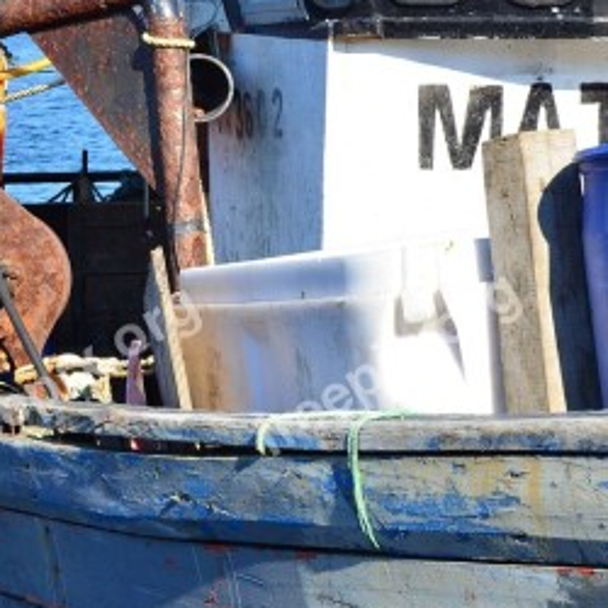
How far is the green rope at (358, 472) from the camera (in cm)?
821.1
